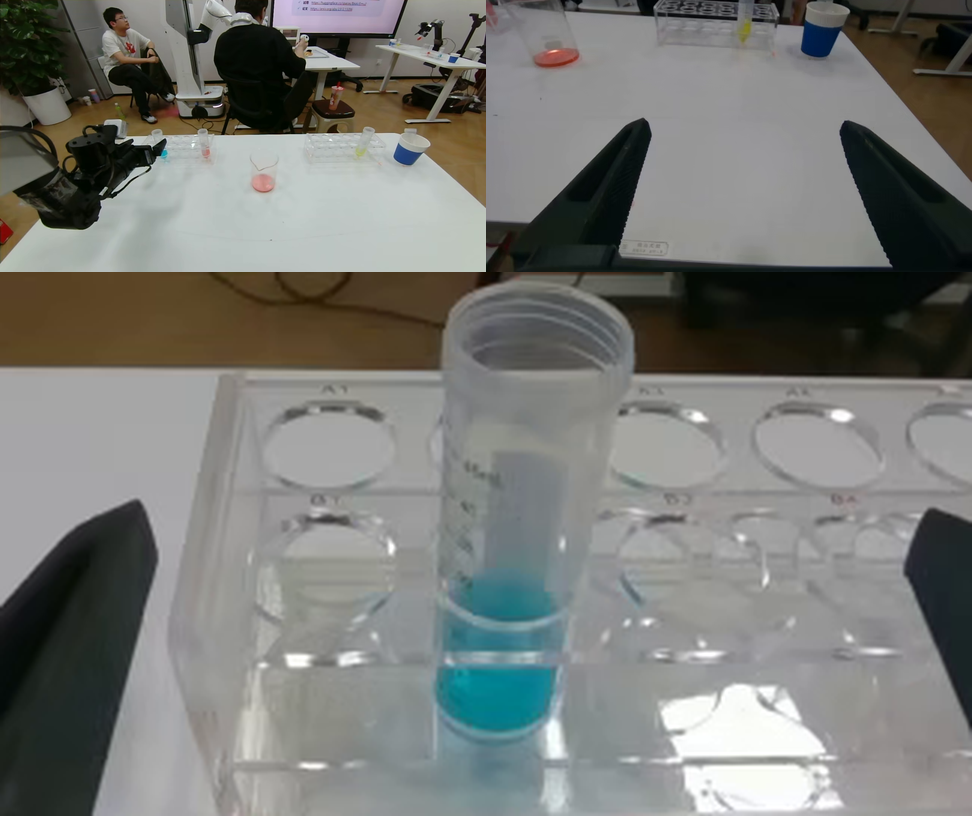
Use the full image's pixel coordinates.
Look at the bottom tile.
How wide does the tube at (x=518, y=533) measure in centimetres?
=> 2.7 centimeters.
